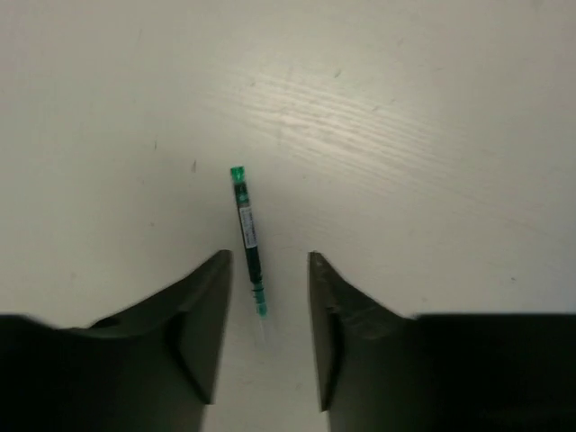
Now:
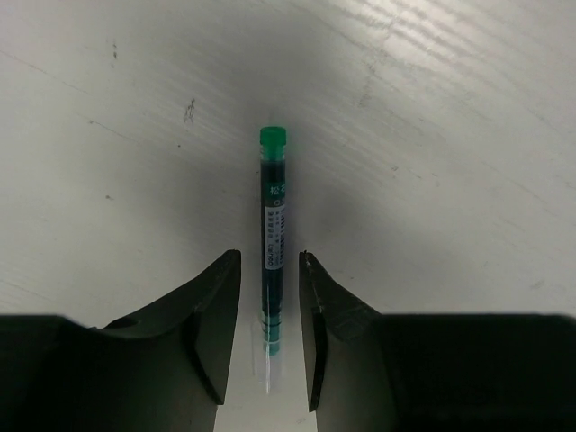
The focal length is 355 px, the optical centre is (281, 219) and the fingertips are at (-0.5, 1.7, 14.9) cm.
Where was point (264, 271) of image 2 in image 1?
[244, 248]
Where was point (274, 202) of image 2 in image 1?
[243, 204]
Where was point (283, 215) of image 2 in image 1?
[250, 212]
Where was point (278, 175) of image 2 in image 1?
[242, 189]
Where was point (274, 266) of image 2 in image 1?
[251, 245]
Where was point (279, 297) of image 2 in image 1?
[258, 269]
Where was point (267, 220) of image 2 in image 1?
[242, 216]
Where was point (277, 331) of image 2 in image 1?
[262, 295]
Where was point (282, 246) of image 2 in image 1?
[253, 232]
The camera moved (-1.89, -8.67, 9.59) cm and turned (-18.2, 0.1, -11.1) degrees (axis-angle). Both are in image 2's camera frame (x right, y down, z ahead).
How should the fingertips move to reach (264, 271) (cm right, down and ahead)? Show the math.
In image 1: (244, 248)
Lens distortion: small
Without the rotation = (244, 248) rotated by (18.2, -0.1, 11.1) degrees = (248, 126)
Disparity in y = 126 - 271 = -145 px
Pixels from centre = 126 - 219 = -93 px
Depth = (focal length · move down - pixels from centre · move ahead) / disparity = (355 · (-8.67) - (-93) · 9.59) / (-145) = (-3077.85 - (-891.87)) / (-145) = -2185.98 / (-145) = 15.1 cm
Right of the camera = (x - centre x) · depth / focal length = (264 - 281) · 15.1 / 355 = -0.7 cm
Down from the camera = (y - centre y) · depth / focal length = (271 - 219) · 15.1 / 355 = 2.2 cm
Offset = (right, down, depth) - fingertips = (-0.7, 2.2, 15.1) - (-0.5, 1.7, 14.9) = (-0.2, 0.5, 0.2) cm
If I closed now, would that point be between the fingertips? yes
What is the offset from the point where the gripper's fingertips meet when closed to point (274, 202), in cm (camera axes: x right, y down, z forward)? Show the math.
In image 1: (243, 204)
Lens distortion: small
Without the rotation = (243, 204) rotated by (18.2, -0.1, 11.1) degrees = (255, 78)
Disparity in y = 78 - 202 = -124 px
Pixels from centre = 78 - 219 = -141 px
Depth = (focal length · move down - pixels from centre · move ahead) / disparity = (355 · (-8.67) - (-141) · 9.59) / (-124) = (-3077.85 - (-1352.19)) / (-124) = -1725.66 / (-124) = 13.9 cm
Right of the camera = (x - centre x) · depth / focal length = (274 - 281) · 13.9 / 355 = -0.3 cm
Down from the camera = (y - centre y) · depth / focal length = (202 - 219) · 13.9 / 355 = -0.7 cm
Offset = (right, down, depth) - fingertips = (-0.3, -0.7, 13.9) - (-0.5, 1.7, 14.9) = (0.2, -2.4, -1.0) cm
If I closed now, would that point be between the fingertips? no
